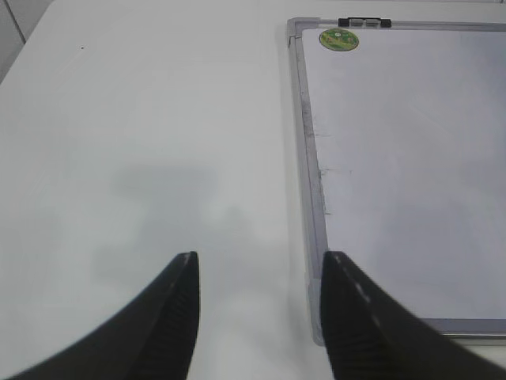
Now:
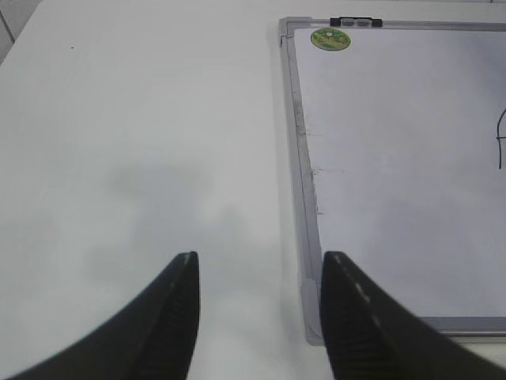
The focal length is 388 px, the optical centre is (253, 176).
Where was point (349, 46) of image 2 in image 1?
[357, 46]
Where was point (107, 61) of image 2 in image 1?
[116, 61]
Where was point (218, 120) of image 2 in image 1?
[226, 120]
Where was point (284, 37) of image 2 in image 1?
[292, 38]
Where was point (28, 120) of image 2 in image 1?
[38, 120]
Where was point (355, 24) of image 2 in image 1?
[364, 24]
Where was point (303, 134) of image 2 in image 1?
[311, 135]
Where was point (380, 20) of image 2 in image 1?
[389, 21]
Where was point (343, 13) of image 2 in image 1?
[352, 13]
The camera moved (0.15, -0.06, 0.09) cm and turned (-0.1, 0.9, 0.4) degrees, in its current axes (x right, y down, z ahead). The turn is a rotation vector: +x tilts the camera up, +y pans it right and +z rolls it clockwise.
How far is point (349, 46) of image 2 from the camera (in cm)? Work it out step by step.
In image 1: (357, 46)
Lens distortion: small
Corrected for the turn = (357, 46) rotated by (0.1, -0.9, -0.4) degrees = (350, 45)
Disparity in x = 350 - 349 = 1 px, too small to triangulate
Estimated depth: about 53.3 cm
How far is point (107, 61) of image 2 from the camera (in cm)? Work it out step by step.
In image 1: (116, 61)
Lens distortion: small
Corrected for the turn = (116, 61) rotated by (0.1, -0.9, -0.4) degrees = (108, 61)
Disparity in x = 108 - 107 = 1 px, too small to triangulate
Estimated depth: about 50.3 cm
